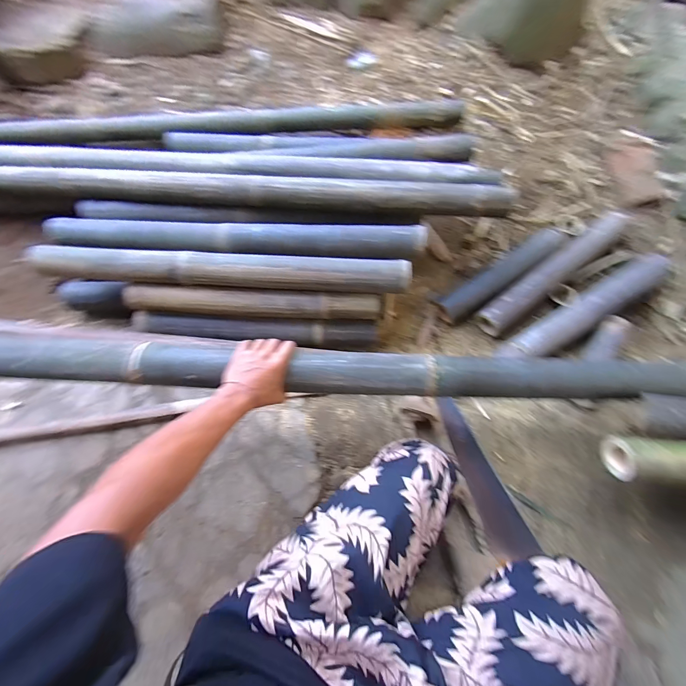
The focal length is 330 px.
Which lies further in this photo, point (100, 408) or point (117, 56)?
point (117, 56)

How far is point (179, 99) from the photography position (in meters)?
1.19

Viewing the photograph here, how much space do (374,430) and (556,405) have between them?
429 millimetres

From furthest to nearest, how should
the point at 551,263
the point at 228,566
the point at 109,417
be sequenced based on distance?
the point at 551,263, the point at 109,417, the point at 228,566

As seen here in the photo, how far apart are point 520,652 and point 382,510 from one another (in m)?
0.21

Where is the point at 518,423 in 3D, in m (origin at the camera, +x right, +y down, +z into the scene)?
(0.397, 0.183, 0.757)

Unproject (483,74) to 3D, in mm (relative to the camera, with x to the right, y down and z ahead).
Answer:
(465, -887, 1103)

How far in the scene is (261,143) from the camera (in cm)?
101.6

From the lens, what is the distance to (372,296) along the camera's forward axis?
776 mm

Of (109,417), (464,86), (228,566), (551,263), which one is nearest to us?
(228,566)

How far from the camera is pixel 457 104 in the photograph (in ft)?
3.51

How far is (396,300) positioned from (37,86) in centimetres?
158.5

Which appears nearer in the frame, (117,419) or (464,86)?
(117,419)

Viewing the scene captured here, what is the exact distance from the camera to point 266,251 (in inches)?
32.11

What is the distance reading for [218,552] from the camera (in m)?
0.69

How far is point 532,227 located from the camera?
992mm

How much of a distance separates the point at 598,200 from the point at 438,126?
1.705 feet

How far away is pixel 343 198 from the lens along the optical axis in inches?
31.96

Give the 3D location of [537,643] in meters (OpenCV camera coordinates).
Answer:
(0.227, 0.350, 0.390)

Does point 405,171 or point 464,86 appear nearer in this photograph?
point 405,171

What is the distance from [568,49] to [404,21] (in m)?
0.56

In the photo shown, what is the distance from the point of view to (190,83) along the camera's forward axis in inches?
46.96

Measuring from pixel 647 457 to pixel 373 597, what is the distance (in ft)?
1.51
